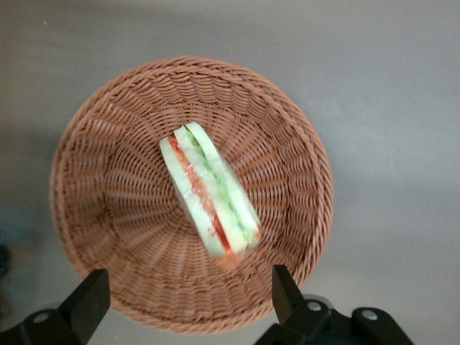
Prompt: Is it false that the basket near (122, 223) sits right of the photo's centre?
a: no
b: yes
Response: b

Prompt: With col = int(2 * x / width), which index would the basket near (122, 223) get, column 0 or column 1?
a: column 0
b: column 1
Response: a

